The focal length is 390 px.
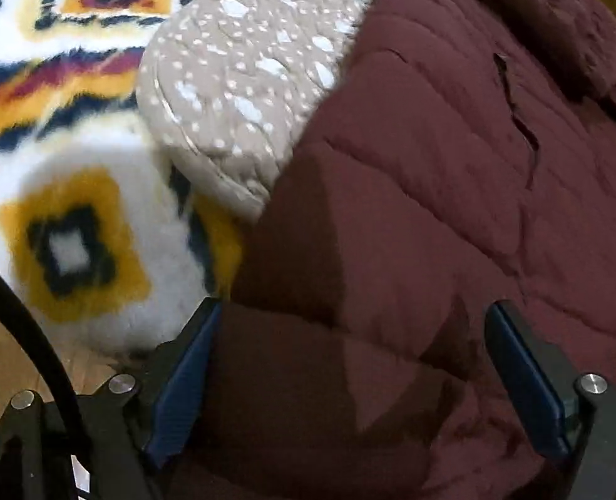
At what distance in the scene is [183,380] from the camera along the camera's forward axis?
85 mm

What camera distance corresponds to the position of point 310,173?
108mm

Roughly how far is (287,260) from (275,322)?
0.017 meters

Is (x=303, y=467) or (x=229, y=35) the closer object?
(x=303, y=467)

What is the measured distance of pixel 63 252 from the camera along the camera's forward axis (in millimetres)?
99

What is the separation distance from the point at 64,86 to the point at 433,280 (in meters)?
0.135

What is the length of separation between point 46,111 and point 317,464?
128 millimetres

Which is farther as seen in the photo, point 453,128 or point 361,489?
point 453,128

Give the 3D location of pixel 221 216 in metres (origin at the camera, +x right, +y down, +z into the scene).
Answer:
(-0.028, -0.010, 0.121)

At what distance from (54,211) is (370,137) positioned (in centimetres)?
9.9

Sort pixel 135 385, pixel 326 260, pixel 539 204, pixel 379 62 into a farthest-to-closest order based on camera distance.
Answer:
1. pixel 539 204
2. pixel 379 62
3. pixel 326 260
4. pixel 135 385

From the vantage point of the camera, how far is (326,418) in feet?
0.291

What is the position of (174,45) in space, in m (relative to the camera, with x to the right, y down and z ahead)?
(-0.053, -0.075, 0.126)

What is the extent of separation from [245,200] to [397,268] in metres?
0.052

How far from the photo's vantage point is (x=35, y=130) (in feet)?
0.311

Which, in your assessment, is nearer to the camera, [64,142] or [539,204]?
[64,142]

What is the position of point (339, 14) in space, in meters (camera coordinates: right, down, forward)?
(0.015, -0.137, 0.195)

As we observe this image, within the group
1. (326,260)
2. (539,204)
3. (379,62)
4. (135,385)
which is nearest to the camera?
(135,385)

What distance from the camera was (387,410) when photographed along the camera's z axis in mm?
95

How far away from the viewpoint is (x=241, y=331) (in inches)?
3.90

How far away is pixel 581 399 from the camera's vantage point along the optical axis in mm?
63

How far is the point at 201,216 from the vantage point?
0.118 m

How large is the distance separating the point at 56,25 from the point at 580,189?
30.8cm
